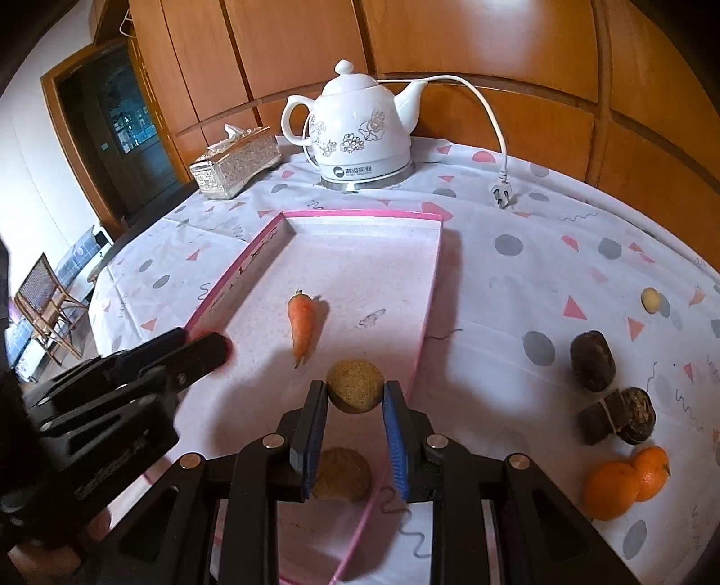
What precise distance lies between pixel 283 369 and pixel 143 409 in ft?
0.445

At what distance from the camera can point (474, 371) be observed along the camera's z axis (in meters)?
0.173

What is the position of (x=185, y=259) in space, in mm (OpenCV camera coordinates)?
(-253, -81, 354)

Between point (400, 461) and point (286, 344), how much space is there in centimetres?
15.4

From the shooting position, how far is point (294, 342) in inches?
7.95

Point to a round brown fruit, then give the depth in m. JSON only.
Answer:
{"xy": [356, 386], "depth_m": 0.114}

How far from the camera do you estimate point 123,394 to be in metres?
0.074

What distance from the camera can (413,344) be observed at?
19.3 cm

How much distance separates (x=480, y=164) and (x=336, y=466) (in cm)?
43.1

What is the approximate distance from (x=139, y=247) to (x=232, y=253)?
1.088 ft

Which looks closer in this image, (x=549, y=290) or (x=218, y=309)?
(x=549, y=290)

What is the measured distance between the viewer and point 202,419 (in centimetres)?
18.0

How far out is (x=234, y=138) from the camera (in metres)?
0.443

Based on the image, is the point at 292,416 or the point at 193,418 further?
the point at 193,418

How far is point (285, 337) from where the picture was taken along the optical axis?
0.715ft

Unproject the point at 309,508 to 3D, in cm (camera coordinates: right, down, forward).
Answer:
(-2.6, 11.4, 13.2)

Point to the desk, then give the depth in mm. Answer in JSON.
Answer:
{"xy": [518, 279], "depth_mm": 215}

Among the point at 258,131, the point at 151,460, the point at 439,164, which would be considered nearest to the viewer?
the point at 151,460

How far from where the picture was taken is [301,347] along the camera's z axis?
0.655 ft
